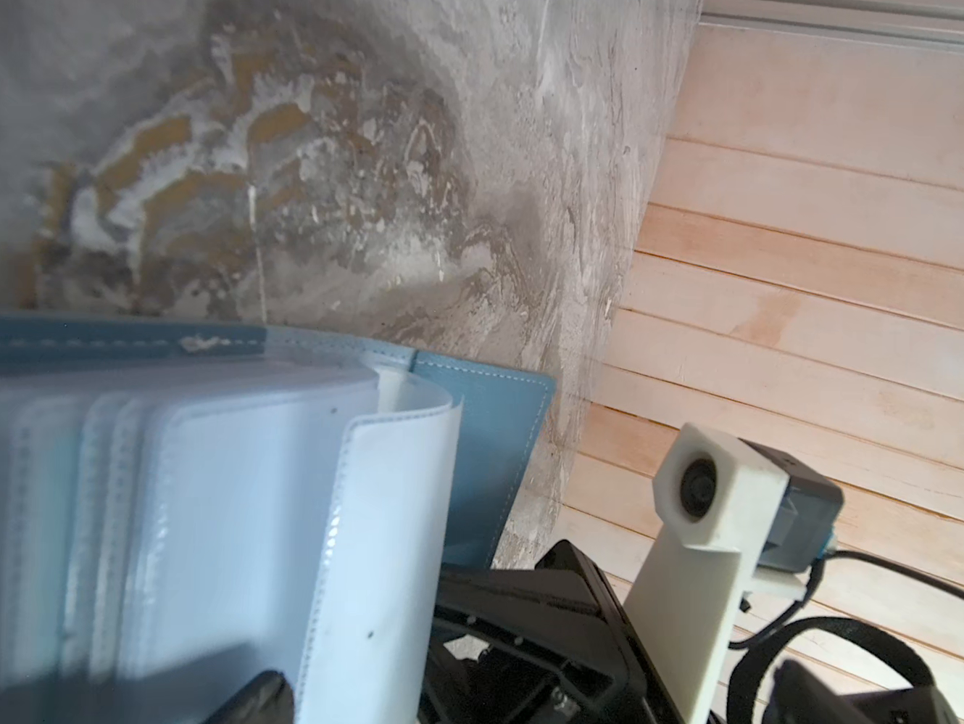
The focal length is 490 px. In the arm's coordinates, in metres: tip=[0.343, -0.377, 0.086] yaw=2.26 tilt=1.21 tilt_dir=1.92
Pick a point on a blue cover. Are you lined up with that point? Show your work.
Blue cover: at (46, 336)
Spot straight below the gripper: (348, 614)
Gap right in the picture ~ -0.003 m
Gap up in the picture ~ 0.063 m
Picture right, in the arm's axes = (cos(yaw), sin(yaw)) = (cos(2.26), sin(2.26)) = (-0.636, 0.772)
Picture up, in the arm's axes = (-sin(yaw), cos(yaw)) = (-0.772, -0.636)
Move = gap right * picture right + gap up * picture up = -0.003 * (-0.636, 0.772) + 0.063 * (-0.772, -0.636) = (-0.047, -0.042) m
Goal = tip + move = (0.343, -0.377) + (-0.047, -0.042) = (0.296, -0.419) m
Distance to move = sqrt((-0.047)**2 + (-0.042)**2) = 0.063 m
Lined up (within 0.02 m)? 0.063 >= 0.02, so no
